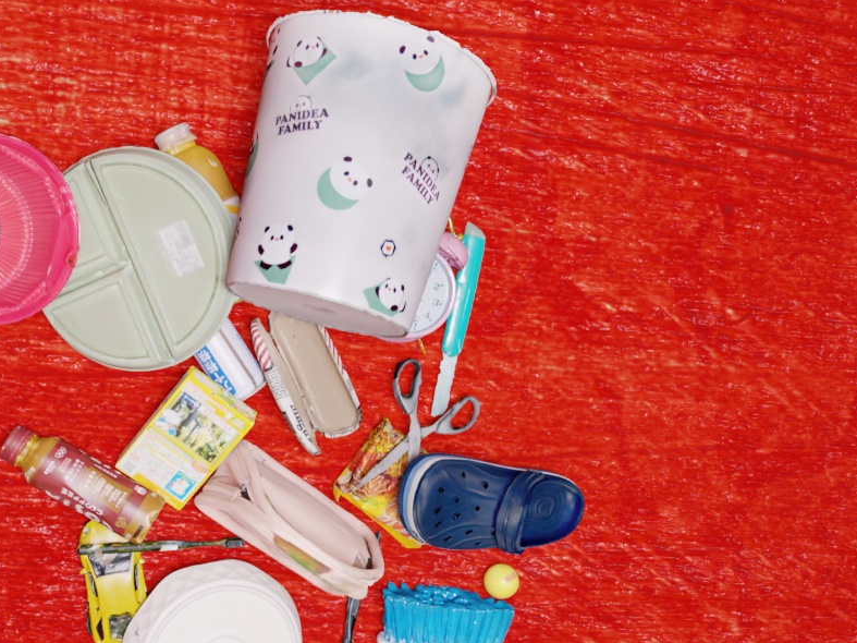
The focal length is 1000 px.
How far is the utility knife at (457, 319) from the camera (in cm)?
112.8
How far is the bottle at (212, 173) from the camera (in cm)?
104.2
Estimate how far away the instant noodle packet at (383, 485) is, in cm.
112.5
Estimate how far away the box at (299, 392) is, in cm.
107.0
